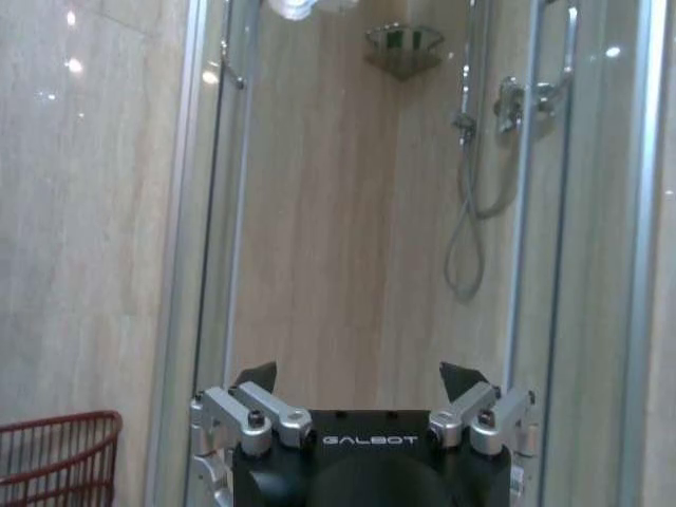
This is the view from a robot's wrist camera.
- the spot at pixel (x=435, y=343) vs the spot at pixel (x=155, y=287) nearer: the spot at pixel (x=155, y=287)
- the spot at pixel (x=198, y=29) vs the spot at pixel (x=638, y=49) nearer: the spot at pixel (x=638, y=49)
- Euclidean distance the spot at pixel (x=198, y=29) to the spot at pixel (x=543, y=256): 44 inches
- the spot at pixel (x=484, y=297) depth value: 43 inches
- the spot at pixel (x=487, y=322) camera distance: 43 inches
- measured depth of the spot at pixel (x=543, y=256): 38 inches
